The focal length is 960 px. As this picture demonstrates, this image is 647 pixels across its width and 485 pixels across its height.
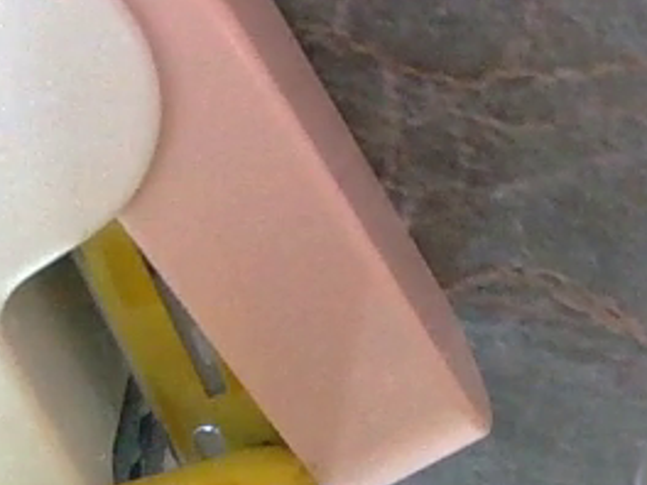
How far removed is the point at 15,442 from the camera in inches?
3.22

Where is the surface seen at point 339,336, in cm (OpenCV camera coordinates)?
(0.2, 0.8, 8.0)

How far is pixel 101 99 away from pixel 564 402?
0.068m

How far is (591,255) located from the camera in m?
0.103

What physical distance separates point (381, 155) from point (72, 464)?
0.130ft

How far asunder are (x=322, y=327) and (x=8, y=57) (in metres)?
0.031

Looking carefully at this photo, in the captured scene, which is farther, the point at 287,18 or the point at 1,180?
the point at 287,18

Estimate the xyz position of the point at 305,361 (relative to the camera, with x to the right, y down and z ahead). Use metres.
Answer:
(-0.001, 0.009, 0.081)

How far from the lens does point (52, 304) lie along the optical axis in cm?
8.3

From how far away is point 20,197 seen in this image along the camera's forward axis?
0.071 metres

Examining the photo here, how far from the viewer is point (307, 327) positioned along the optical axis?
0.261ft

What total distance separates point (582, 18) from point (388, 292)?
34 millimetres

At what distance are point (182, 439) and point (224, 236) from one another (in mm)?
24

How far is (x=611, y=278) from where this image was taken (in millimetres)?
104

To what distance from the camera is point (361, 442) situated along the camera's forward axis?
86 millimetres

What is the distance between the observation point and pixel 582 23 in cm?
9.0

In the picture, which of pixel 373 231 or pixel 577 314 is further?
pixel 577 314

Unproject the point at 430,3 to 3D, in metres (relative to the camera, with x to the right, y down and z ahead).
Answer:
(0.010, -0.023, 0.090)

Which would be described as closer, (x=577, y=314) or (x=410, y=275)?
(x=410, y=275)

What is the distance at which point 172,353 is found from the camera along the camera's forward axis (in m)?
0.085

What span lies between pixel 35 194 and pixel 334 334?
0.025m
